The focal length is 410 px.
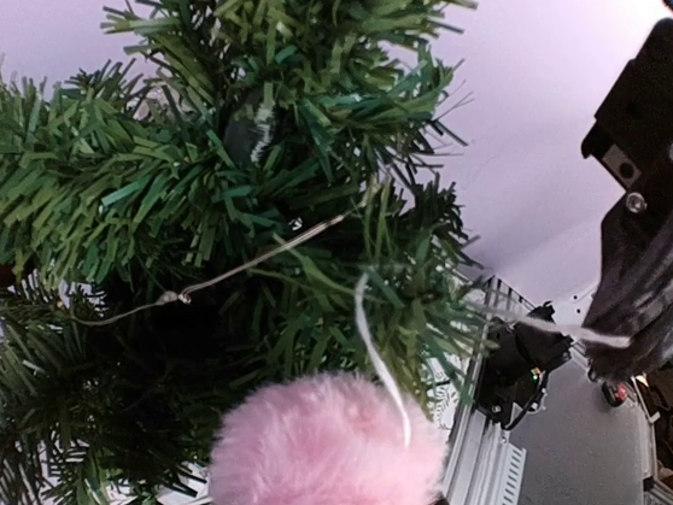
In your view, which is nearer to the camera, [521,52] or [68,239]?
[68,239]

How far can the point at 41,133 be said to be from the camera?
0.252ft

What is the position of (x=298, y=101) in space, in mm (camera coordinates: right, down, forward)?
(-9, -35, 92)

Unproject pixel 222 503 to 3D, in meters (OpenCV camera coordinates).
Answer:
(-0.019, 0.041, 0.057)

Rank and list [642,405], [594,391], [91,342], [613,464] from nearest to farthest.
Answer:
[91,342] < [613,464] < [594,391] < [642,405]

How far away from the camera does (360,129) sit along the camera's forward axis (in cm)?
10.0

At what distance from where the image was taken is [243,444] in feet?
0.20

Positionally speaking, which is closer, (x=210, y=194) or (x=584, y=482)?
(x=210, y=194)

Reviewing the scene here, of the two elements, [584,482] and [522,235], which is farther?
[522,235]

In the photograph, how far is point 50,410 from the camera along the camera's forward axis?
9.9 centimetres

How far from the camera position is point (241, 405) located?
6.8cm

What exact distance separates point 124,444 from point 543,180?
2.293 feet

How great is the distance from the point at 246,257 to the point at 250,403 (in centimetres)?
4.7

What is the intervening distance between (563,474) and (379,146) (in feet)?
2.15

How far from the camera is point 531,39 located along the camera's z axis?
51.9 centimetres

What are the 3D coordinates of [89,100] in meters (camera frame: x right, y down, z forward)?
(-0.063, -0.039, 0.088)

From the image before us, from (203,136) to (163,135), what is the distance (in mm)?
11

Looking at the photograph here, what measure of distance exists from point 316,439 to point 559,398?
0.72 meters

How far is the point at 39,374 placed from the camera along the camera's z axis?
10.1cm

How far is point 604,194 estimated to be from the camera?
0.61m

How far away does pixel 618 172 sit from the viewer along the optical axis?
12.5 cm

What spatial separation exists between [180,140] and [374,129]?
52mm

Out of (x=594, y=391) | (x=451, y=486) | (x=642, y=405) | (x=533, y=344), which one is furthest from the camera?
(x=642, y=405)
